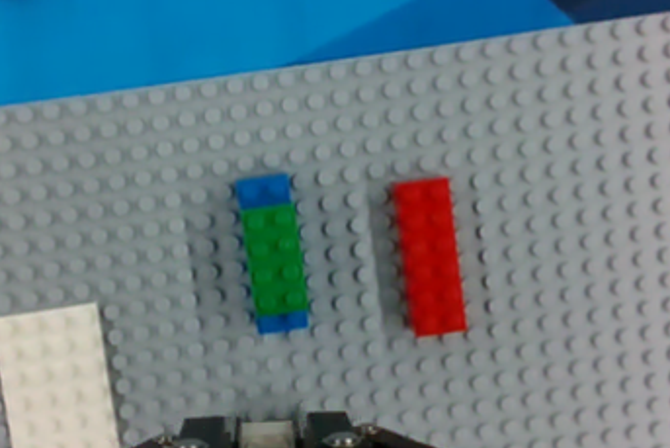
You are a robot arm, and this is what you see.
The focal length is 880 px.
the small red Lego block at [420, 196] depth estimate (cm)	26.9
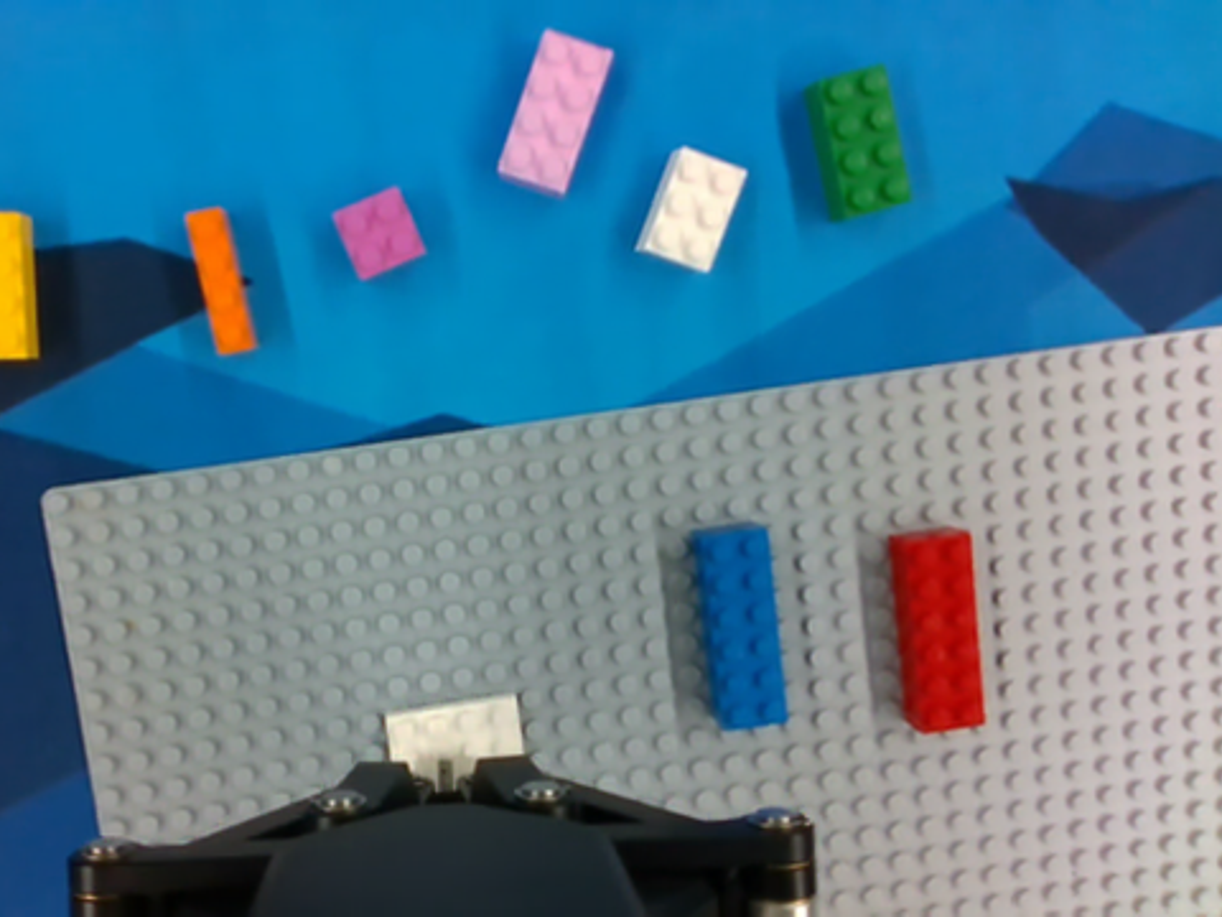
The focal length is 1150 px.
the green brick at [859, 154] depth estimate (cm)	26.5
